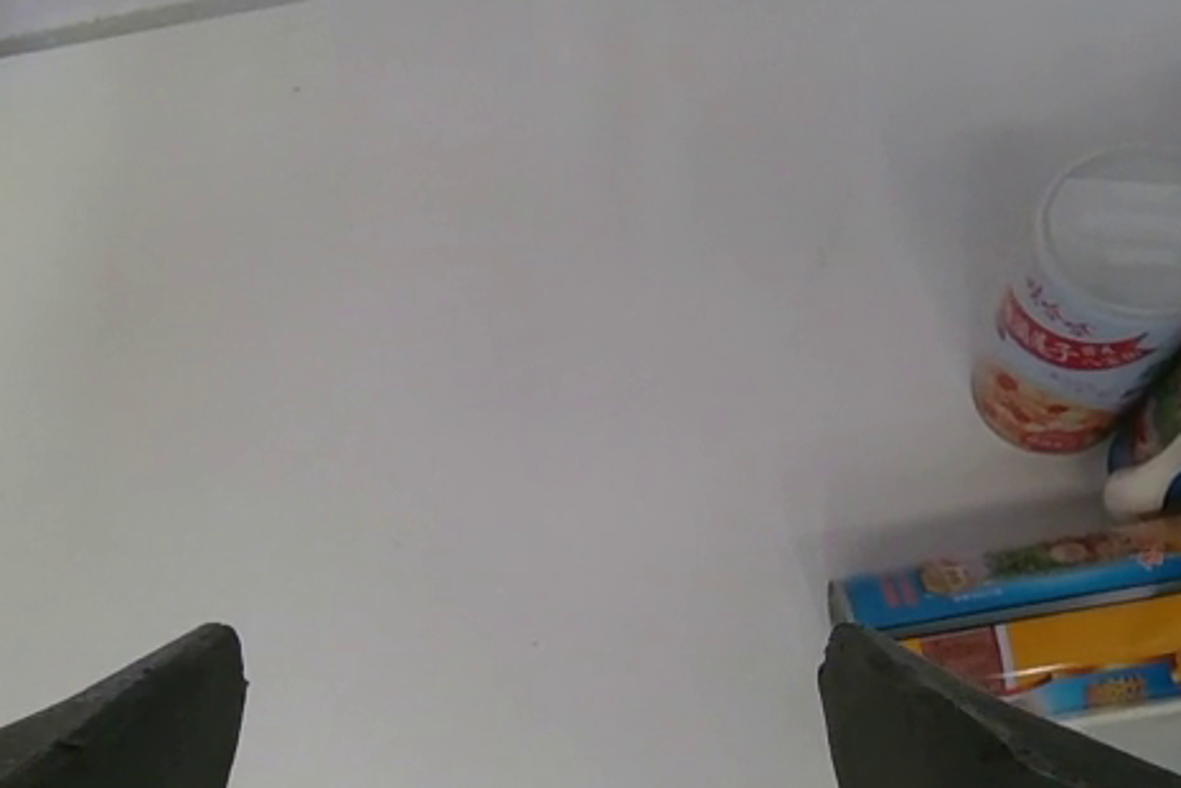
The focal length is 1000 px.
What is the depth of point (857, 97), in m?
0.505
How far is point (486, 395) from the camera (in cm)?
49.0
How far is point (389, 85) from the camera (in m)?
0.569
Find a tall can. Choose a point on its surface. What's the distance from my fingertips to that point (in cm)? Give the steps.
Where the fingertips would meet: at (528, 643), depth ≈ 14.9 cm
Tall can: at (1146, 232), depth ≈ 32.3 cm
Ahead = object depth - fingertip depth = 32.3 - 14.9 = 17.4 cm
Right of the fingertips ≈ 20.1 cm
Down from the fingertips ≈ -11.5 cm
Total distance = √(ahead² + right² + down²) = √(17.4² + 20.1² + (-11.5)²) = 29.0 cm
